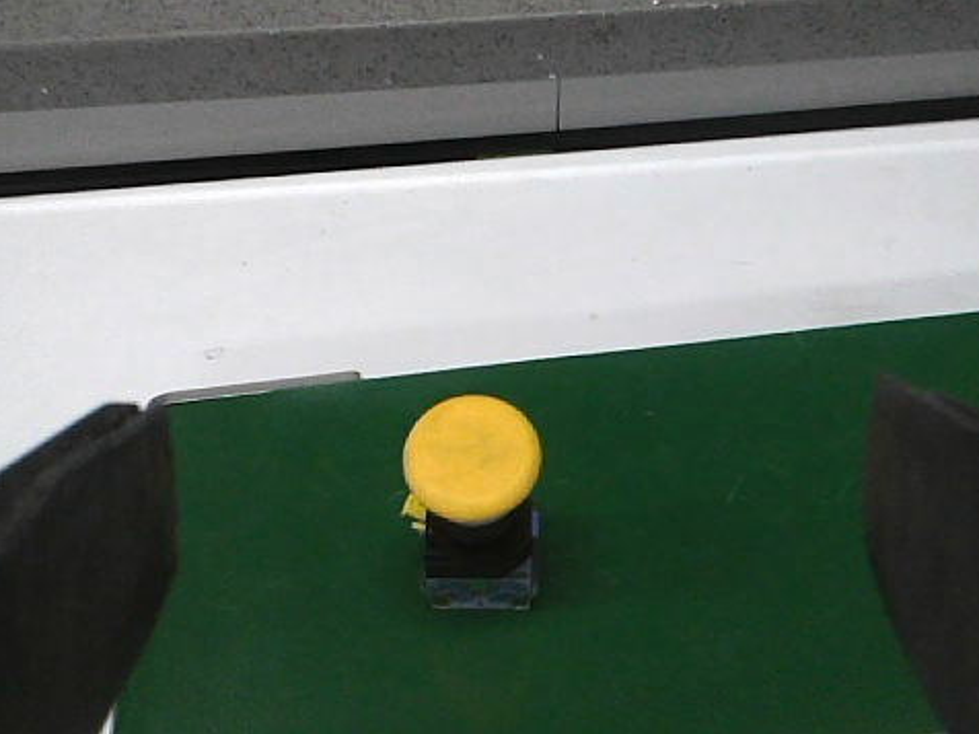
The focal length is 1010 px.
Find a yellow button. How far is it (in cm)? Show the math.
Pixel: (472, 455)
Edge pixels: (404, 459), (539, 459)
Apparent size = 539 - 404 = 135 px
True size ≈ 3.7 cm
Depth = focal length × true size / apparent size = 1010 × 3.7 / 135 = 27.7 cm
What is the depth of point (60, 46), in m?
0.48
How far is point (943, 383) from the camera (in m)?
0.38
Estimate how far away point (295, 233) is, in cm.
52.9
